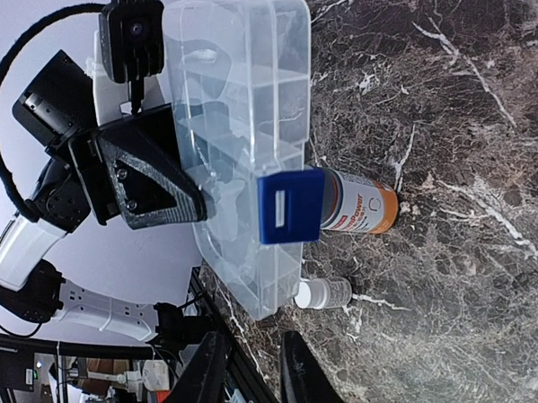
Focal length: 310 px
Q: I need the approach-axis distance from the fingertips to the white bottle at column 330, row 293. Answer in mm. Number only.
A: 160
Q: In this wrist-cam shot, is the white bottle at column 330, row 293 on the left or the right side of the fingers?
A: right
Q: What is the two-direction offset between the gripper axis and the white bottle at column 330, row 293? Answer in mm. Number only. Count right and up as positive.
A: (80, -138)
